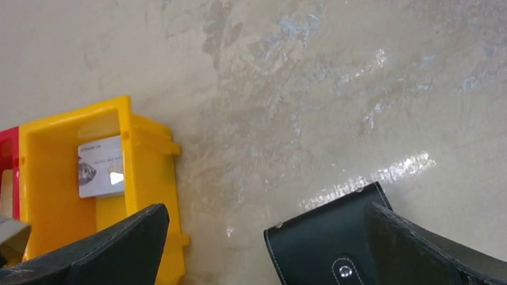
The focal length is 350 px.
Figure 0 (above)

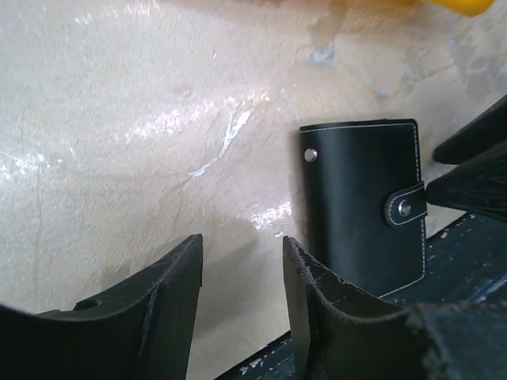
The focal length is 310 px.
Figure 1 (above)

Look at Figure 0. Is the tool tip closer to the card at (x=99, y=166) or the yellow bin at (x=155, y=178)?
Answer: That's the yellow bin.
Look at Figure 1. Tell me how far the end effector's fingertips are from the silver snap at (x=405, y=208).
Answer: It measures 98 mm.
